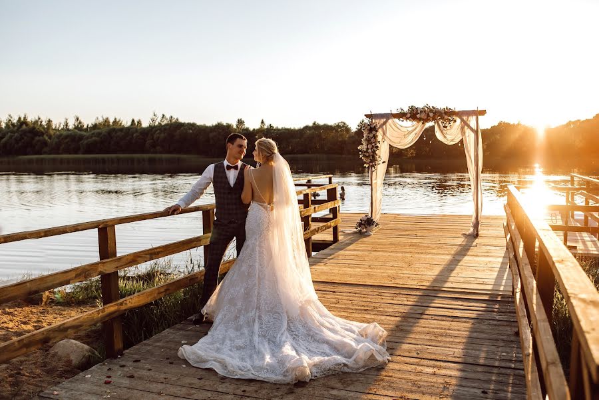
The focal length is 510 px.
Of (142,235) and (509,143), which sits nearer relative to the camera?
(142,235)

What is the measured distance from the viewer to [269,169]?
14.7ft

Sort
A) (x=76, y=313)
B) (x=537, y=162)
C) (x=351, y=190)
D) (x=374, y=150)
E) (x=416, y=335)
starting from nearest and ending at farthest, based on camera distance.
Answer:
(x=416, y=335), (x=76, y=313), (x=374, y=150), (x=351, y=190), (x=537, y=162)

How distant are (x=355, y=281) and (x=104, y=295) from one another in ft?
10.7

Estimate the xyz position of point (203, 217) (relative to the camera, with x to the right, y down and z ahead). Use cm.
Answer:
(-96, 17, 517)

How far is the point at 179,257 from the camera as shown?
1183cm

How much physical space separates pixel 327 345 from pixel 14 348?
2100mm

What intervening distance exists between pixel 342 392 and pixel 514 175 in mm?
38217

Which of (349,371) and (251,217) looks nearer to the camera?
(349,371)

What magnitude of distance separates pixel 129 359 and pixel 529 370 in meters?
2.83

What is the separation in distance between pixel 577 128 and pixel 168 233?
53.7 metres

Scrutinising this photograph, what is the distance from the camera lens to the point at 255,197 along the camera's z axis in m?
4.53

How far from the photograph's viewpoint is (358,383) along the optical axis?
345 centimetres

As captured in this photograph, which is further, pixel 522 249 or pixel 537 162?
pixel 537 162

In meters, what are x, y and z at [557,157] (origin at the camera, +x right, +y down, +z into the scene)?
(28.48, -4.67, 56.53)

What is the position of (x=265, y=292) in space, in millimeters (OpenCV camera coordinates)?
(-284, 765, 4246)

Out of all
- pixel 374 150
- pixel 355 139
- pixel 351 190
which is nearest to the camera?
pixel 374 150

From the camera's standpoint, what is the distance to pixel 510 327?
462 centimetres

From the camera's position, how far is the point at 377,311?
16.9 ft

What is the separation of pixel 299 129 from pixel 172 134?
18612mm

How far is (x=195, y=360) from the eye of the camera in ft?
12.4

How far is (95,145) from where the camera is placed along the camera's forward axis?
7662 cm

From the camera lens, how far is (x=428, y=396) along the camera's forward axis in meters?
3.25
